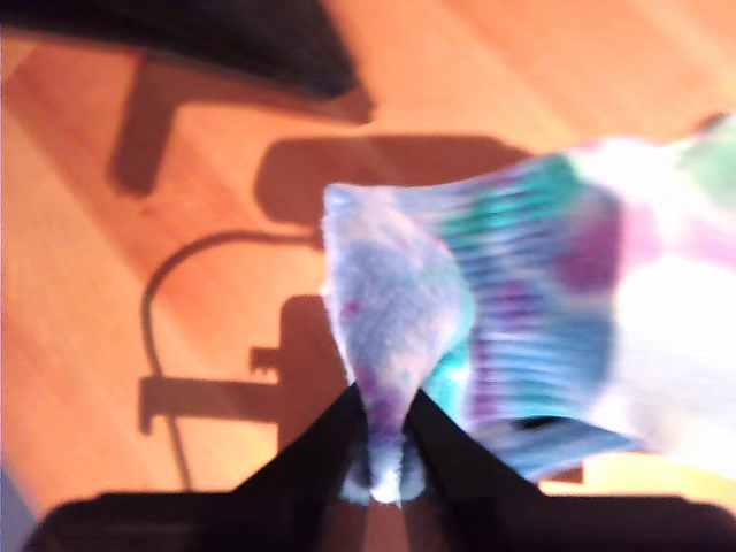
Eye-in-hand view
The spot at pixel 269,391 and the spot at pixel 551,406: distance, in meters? 0.091 meters
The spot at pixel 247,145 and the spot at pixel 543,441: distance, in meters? 0.135 meters
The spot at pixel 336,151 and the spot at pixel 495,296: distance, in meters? 0.075 meters
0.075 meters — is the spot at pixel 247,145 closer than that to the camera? nope
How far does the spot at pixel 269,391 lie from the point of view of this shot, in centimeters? 17.8 centimeters
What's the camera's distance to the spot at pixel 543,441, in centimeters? 14.8 centimeters
